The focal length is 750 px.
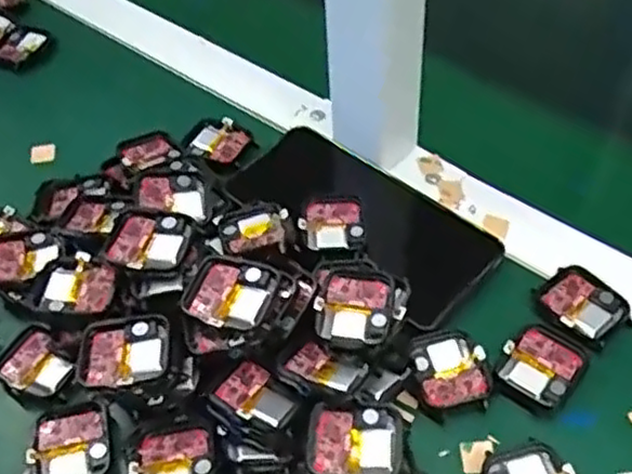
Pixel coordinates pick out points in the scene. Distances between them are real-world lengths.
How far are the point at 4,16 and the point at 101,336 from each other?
36.5cm

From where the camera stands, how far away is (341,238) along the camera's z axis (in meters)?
0.428

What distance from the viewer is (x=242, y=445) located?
35.5 centimetres

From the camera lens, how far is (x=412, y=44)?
434 mm

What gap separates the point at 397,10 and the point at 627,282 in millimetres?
195

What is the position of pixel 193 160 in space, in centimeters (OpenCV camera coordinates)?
(-7.6, -4.7, 47.1)

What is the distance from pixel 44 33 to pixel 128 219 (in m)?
0.277

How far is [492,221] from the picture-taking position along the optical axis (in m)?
0.450

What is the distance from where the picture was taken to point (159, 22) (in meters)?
0.619

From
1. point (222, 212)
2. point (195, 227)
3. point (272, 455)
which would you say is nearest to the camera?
point (272, 455)

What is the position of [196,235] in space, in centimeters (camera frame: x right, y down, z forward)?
(-6.2, -0.1, 39.3)

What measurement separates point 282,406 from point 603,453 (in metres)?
0.153

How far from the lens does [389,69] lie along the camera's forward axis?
0.435 m

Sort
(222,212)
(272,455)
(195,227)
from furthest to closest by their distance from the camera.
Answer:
1. (222,212)
2. (195,227)
3. (272,455)

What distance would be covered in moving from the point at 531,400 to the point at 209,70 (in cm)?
38.1

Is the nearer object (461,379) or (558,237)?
(461,379)

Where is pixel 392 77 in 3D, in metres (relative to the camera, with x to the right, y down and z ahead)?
(0.045, -0.093, 0.439)

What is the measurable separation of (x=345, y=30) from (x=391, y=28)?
0.026 metres

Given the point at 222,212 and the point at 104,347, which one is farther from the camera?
the point at 222,212

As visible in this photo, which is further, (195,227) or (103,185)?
(103,185)

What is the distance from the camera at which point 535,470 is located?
0.343m

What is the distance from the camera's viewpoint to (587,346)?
38.5 cm

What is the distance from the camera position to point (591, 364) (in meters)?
0.379
